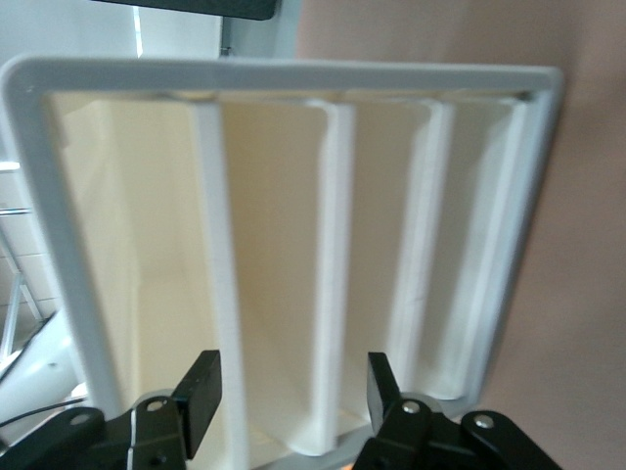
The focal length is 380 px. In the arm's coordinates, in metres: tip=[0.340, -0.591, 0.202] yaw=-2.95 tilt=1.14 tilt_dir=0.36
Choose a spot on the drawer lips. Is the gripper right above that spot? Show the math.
Drawer lips: at (328, 295)
Spot straight below the gripper: (580, 297)
Offset right in the picture ≈ -0.058 m
Offset up in the picture ≈ 0.010 m
Picture right, in the arm's axes = (cos(yaw), sin(yaw)) = (cos(-2.95), sin(-2.95)) = (-0.982, -0.190)
Picture up, in the arm's axes = (-sin(yaw), cos(yaw)) = (0.190, -0.982)
Move = offset right × picture right + offset up × picture up = -0.058 × (-0.982, -0.190) + 0.010 × (0.190, -0.982) = (0.059, 0.001) m
New position = tip + move = (0.340, -0.591) + (0.059, 0.001) = (0.399, -0.590) m
Length of the move = √(0.059² + 0.001²) = 0.059 m
Lined up (within 0.02 m)? 0.059 ≥ 0.02, so no
